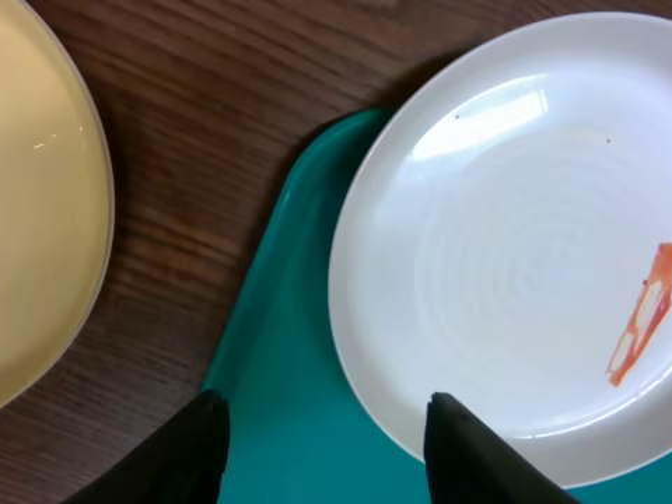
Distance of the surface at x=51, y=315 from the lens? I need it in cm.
18.2cm.
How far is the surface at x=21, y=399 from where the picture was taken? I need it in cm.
18.9cm.
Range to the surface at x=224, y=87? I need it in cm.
18.6cm.
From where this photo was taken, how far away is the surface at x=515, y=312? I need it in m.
0.205m.
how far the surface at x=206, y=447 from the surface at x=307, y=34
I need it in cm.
16.6cm.
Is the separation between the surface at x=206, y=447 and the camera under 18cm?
Yes.
